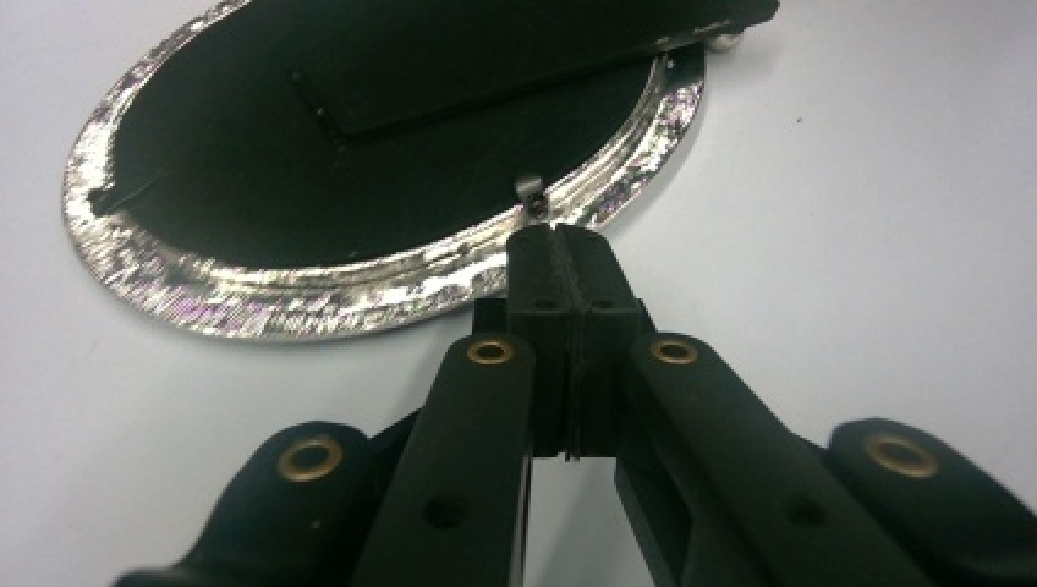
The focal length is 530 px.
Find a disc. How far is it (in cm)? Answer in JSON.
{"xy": [275, 228], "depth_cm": 12.1}
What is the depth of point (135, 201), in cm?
12.6
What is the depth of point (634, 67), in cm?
14.5
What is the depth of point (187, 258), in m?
0.119
